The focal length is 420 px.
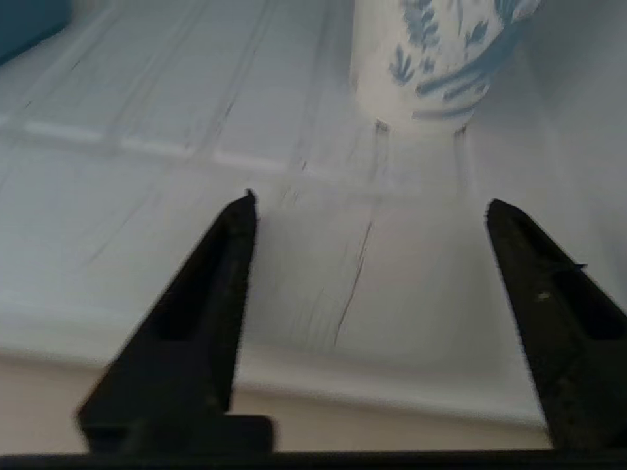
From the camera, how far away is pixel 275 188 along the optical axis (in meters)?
0.144

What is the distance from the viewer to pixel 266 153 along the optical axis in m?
0.151

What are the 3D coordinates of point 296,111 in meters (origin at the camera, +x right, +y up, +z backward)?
(-0.006, 0.047, -0.163)

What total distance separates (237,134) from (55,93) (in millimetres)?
63

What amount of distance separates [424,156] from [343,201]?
0.133 feet

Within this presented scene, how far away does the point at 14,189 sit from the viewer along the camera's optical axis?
0.131m

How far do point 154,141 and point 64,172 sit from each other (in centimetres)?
2.8

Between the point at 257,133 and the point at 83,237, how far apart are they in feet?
0.215

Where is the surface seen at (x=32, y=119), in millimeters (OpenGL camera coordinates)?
(-92, 38, -145)

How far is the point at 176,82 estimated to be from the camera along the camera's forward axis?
16.2 centimetres

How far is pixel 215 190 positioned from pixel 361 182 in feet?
0.164

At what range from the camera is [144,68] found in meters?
0.164

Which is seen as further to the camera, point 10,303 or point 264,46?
point 264,46

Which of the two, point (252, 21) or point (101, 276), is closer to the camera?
point (101, 276)

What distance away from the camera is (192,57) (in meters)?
0.171

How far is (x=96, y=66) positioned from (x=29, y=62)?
0.082 feet

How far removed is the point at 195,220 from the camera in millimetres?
132

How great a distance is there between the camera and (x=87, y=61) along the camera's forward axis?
0.530 feet

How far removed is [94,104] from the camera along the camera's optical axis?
15.2 centimetres

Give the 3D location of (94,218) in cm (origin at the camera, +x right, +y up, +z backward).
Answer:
(-6.4, 0.5, -12.9)

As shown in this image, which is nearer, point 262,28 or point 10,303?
point 10,303
